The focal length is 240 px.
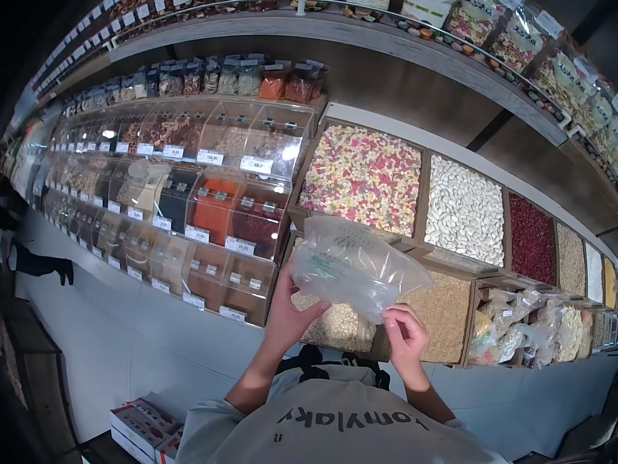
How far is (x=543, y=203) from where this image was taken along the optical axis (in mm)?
1331

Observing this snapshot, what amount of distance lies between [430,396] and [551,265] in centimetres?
78.5

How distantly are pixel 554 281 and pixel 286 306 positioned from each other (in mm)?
998

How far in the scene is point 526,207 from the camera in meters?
0.60

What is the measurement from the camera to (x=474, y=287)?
695 millimetres

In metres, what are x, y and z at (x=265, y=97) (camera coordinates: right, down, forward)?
(-0.158, -0.439, 0.681)

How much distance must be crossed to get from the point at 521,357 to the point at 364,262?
3.099 ft

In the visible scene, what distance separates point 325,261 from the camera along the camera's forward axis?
34.8 cm

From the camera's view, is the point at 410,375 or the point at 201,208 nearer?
the point at 410,375

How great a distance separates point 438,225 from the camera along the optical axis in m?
0.57

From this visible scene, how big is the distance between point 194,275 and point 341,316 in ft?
1.80

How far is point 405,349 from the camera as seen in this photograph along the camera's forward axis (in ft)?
1.06

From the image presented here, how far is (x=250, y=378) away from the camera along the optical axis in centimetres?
35.5

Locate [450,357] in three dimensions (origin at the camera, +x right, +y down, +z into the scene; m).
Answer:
(0.480, 0.437, 0.625)

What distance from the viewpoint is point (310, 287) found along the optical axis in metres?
0.37

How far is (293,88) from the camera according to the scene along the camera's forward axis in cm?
65.4

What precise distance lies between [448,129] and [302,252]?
70.9 centimetres

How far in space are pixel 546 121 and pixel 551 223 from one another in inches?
26.21

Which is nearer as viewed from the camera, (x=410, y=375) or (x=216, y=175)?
(x=410, y=375)

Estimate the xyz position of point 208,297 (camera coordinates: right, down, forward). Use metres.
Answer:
(-0.377, 0.230, 0.794)
